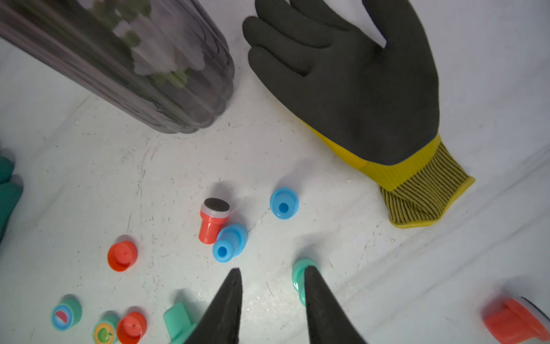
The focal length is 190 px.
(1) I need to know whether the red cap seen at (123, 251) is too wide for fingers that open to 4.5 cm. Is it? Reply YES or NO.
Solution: NO
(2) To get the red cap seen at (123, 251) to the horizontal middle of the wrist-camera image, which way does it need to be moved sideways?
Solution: right
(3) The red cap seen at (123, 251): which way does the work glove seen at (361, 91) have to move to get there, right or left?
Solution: left
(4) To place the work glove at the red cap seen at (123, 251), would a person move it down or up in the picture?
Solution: down
